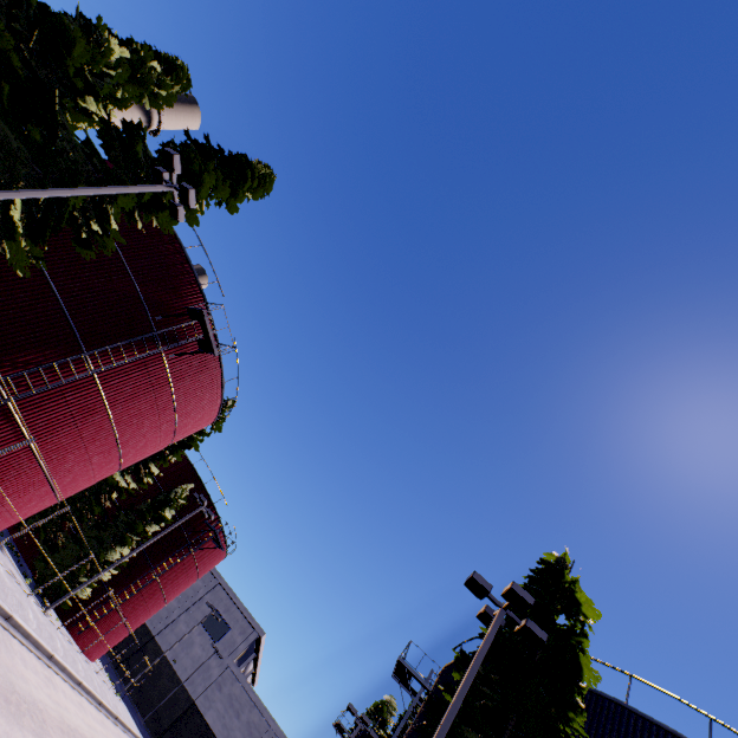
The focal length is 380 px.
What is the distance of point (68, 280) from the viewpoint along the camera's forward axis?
54.3ft

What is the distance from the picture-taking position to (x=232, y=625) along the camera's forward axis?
55.4m

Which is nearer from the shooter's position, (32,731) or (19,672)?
(32,731)

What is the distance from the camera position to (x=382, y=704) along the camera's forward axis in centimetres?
3876

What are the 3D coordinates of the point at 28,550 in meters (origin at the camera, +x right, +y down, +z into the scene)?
(-23.77, 12.69, 26.19)

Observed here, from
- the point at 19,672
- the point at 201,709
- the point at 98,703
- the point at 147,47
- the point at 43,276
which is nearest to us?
the point at 19,672

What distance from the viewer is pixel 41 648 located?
1561 cm

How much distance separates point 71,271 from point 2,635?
45.5ft

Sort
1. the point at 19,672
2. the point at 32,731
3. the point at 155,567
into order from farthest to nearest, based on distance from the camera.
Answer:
1. the point at 155,567
2. the point at 19,672
3. the point at 32,731

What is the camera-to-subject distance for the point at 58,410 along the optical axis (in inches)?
657

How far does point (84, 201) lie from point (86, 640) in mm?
32042

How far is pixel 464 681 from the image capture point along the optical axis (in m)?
9.53

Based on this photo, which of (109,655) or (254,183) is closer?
(254,183)

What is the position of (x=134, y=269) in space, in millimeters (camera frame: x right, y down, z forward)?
(-11468, -4874, 18422)

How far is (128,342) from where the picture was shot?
17.9 meters

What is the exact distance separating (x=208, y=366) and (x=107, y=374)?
5139mm

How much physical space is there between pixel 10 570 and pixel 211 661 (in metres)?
44.8

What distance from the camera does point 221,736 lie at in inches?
1834

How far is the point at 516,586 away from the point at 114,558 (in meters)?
27.0

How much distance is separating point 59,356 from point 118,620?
25.4 metres

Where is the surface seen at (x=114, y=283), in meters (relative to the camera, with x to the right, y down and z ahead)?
(-11.99, -4.03, 17.73)

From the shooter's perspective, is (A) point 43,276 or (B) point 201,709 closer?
(A) point 43,276

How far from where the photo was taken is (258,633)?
54.6 metres
